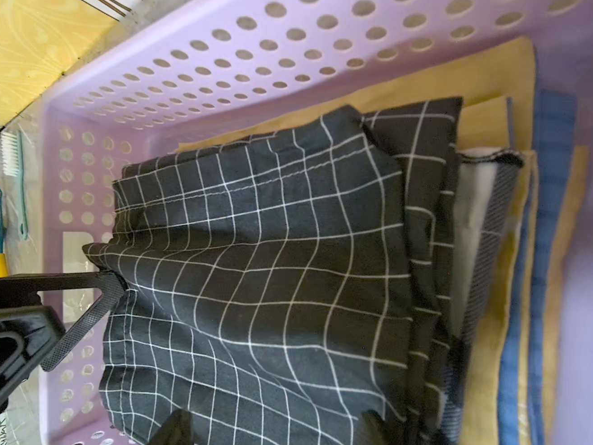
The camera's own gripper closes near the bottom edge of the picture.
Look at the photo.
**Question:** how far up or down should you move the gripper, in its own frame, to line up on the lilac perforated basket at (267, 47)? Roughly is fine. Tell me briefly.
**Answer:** Shift 10 centimetres up.

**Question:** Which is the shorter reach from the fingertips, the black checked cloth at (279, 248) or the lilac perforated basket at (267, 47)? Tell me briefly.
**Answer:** The black checked cloth.

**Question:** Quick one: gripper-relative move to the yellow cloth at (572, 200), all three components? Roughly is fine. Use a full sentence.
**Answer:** Move the gripper 11 centimetres to the right, 5 centimetres up and 5 centimetres forward.

